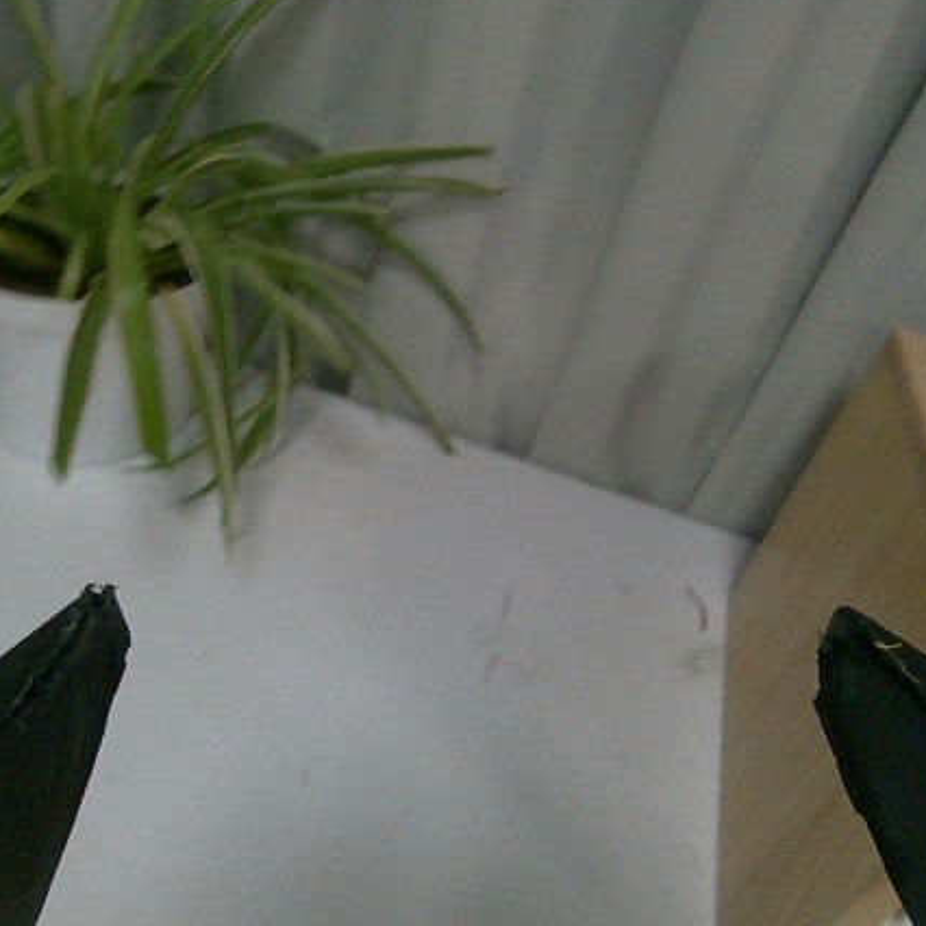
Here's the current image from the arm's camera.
### my fingertips and the potted plant: how far apart (meters)?
0.450 m in a straight line.

### The white pot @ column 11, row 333, left or right of the fingertips, and how much (meters)?
Something like 0.208 m to the left.

### How far in front of the end effector tip, along its axis, is the white pot (meters)?
That'd be 0.353 m.

